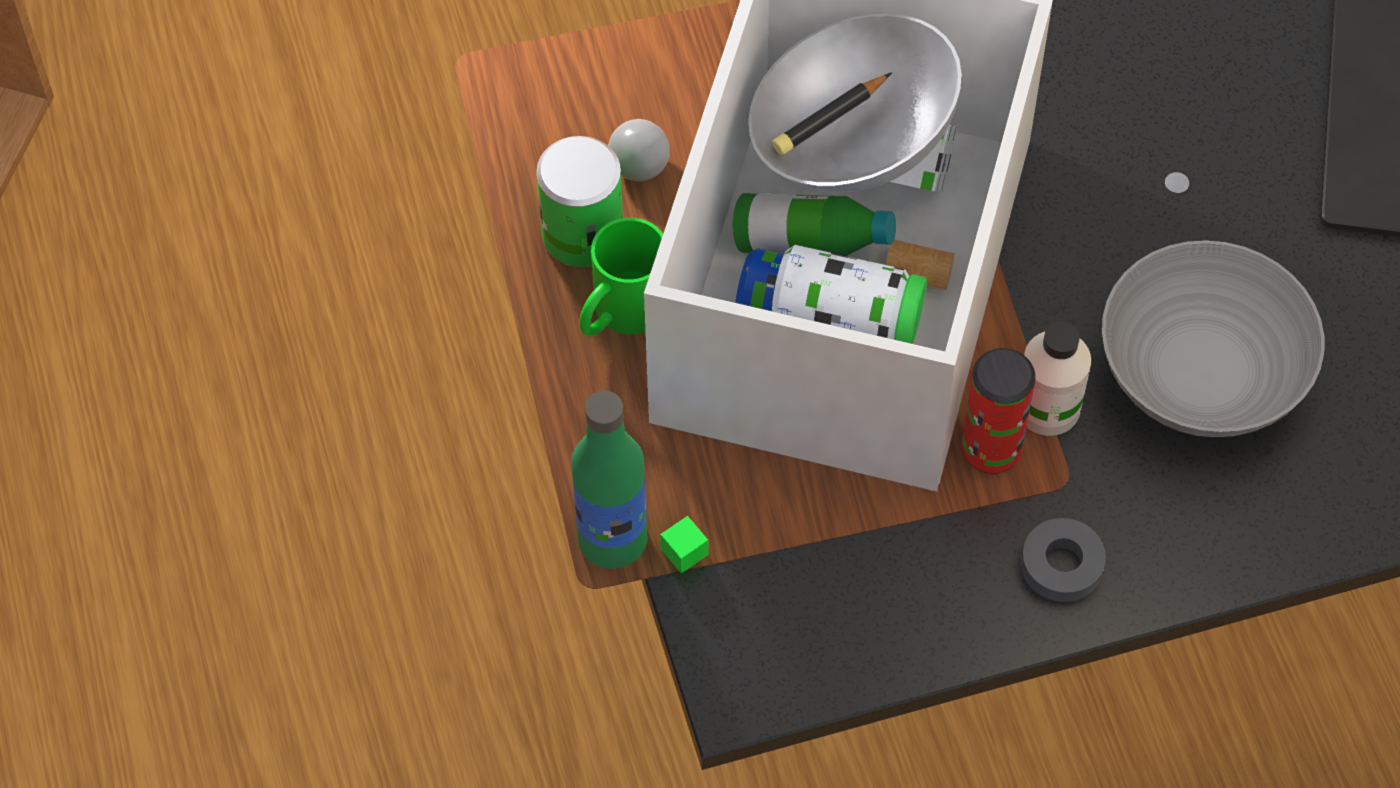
The mug seen at (620, 276) appears at a camera distance of 2.72 meters.
The bowl seen at (873, 125) appears at a camera distance of 2.64 meters.
The coin seen at (1177, 183) appears at a camera distance of 2.77 meters.
The ball seen at (640, 149) appears at a camera distance of 2.73 meters.
Point (1146, 465) appears at a camera distance of 2.62 meters.
Point (711, 483) appears at a camera distance of 2.62 meters.
